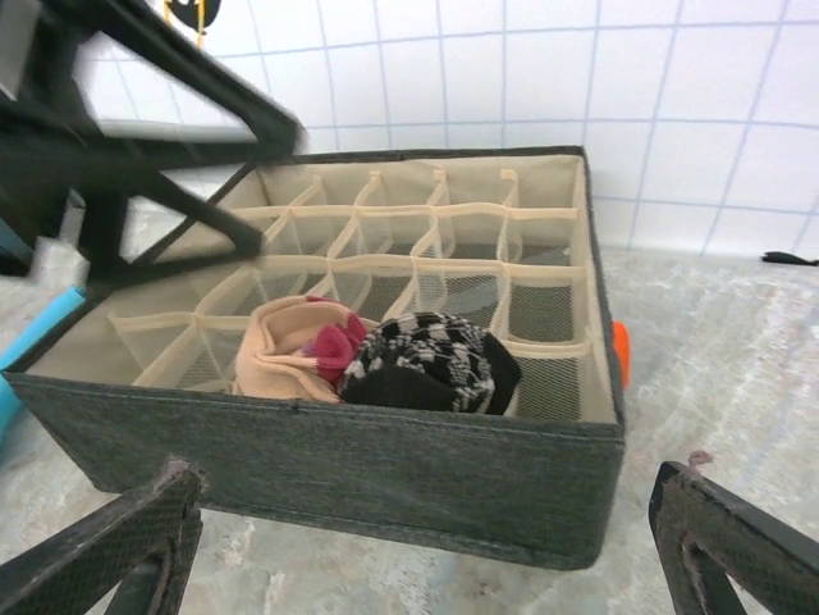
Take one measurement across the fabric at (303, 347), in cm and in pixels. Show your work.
Actual size ≈ 5.8 cm
Endpoints: (243, 342), (355, 353)
Size in the image = √((355 - 243)² + (353 - 342)²) = 113 px
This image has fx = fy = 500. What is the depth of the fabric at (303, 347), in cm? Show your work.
Depth = focal length × actual size / size in the image = 500 × 5.8 / 113 = 25.7 cm
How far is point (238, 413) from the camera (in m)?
0.233
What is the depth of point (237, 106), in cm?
14.5
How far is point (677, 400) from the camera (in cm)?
33.6
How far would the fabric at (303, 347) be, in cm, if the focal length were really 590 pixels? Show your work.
Depth = focal length × actual size / size in the image = 590 × 5.8 / 113 = 30.3 cm
